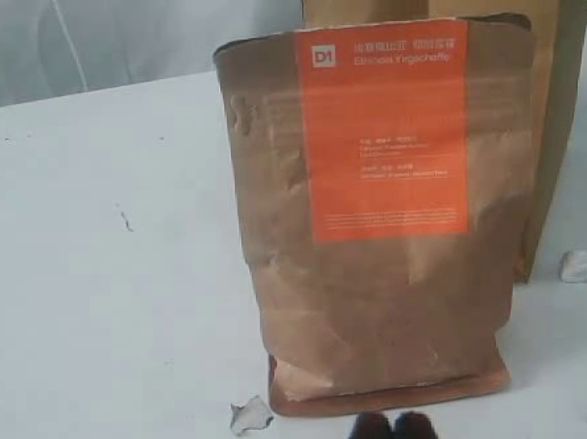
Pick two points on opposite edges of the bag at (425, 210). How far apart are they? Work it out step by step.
Real size: about 11.6 cm
Edge pixels: (242, 231), (528, 199)
Apparent size = sqrt((528 - 242)^2 + (231 - 199)^2) = 288 px
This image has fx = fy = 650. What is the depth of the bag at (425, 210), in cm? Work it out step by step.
Distance from the camera = focal length * real size / apparent size = 650 * 11.6 / 288 = 26.2 cm
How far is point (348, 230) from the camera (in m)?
0.26
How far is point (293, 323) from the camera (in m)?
0.28
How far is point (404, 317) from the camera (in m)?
0.29
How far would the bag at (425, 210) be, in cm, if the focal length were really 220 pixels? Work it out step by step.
Distance from the camera = focal length * real size / apparent size = 220 * 11.6 / 288 = 8.9 cm
